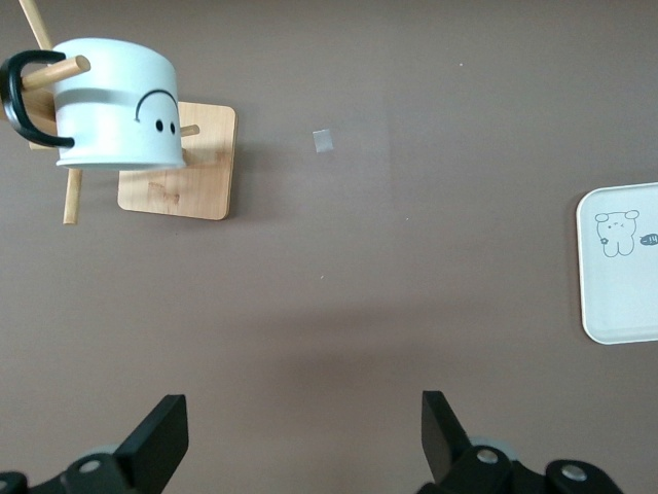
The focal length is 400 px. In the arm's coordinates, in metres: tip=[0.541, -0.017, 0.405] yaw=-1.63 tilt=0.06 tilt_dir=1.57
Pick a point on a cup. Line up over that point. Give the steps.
Cup: at (117, 118)
Spot straight below the gripper: (341, 268)
Error right in the image ≈ -0.155 m
Error up in the image ≈ 0.151 m
Image right, in the arm's axes = (cos(yaw), sin(yaw)) = (cos(-1.63), sin(-1.63)) = (-0.059, -0.998)
Image up, in the arm's axes = (-sin(yaw), cos(yaw)) = (0.998, -0.059)
Move = error right · image right + error up · image up = -0.155 · (-0.059, -0.998) + 0.151 · (0.998, -0.059) = (0.160, 0.146) m
Goal = tip + move = (0.541, -0.017) + (0.160, 0.146) = (0.701, 0.129) m
Distance to move = √(0.160² + 0.146²) = 0.217 m
Lined up before the move (within 0.02 m)? 0.217 ≥ 0.02, so no
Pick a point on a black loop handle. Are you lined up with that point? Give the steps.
Black loop handle: at (22, 61)
Spot straight below the gripper: (341, 268)
Error right in the image ≈ -0.193 m
Error up in the image ≈ 0.179 m
Image right, in the arm's axes = (cos(yaw), sin(yaw)) = (cos(-1.63), sin(-1.63)) = (-0.059, -0.998)
Image up, in the arm's axes = (-sin(yaw), cos(yaw)) = (0.998, -0.059)
Move = error right · image right + error up · image up = -0.193 · (-0.059, -0.998) + 0.179 · (0.998, -0.059) = (0.190, 0.182) m
Goal = tip + move = (0.541, -0.017) + (0.190, 0.182) = (0.731, 0.165) m
Distance to move = √(0.190² + 0.182²) = 0.263 m
Lined up (within 0.02 m)? 0.263 ≥ 0.02, so no
